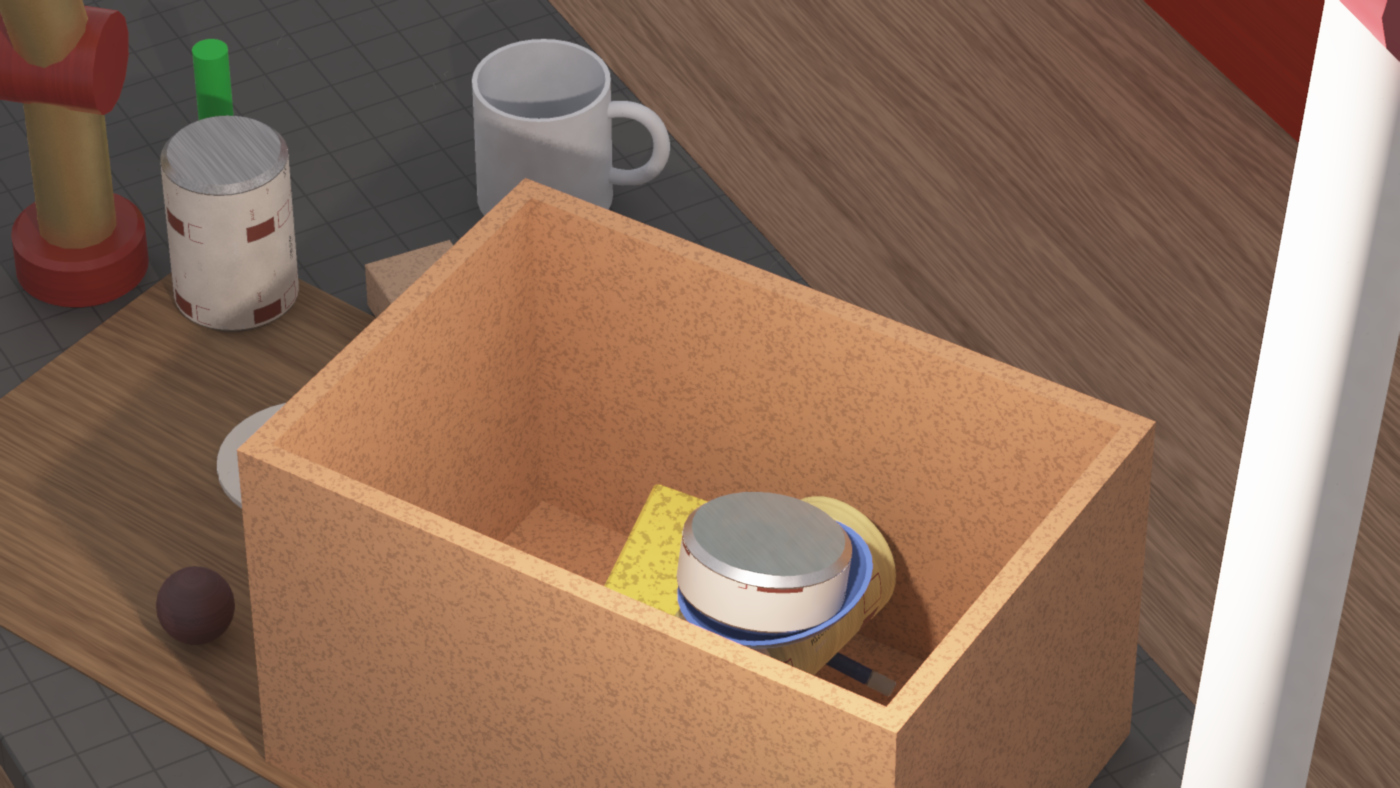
Question: Checking: how far is the ball located at column 195, row 605 from the point at column 847, row 637? Give it in m. Format: JSON
Answer: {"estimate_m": 0.36}

Question: Depth reading at the ball located at column 195, row 605? Give it in m. Format: JSON
Answer: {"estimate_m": 2.43}

Question: Determine whether the point at column 835, row 582 is located at a distance greater than 1 meter from the camera. Format: JSON
Answer: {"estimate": true}

Question: What's the length of the vector from the point at column 980, row 737 to the can located at column 230, row 223? Give it in m. Format: JSON
Answer: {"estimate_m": 0.63}

Question: Say how far the mug located at column 553, row 124 is from the point at column 1009, row 719. Give it in m. Format: JSON
Answer: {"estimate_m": 0.60}

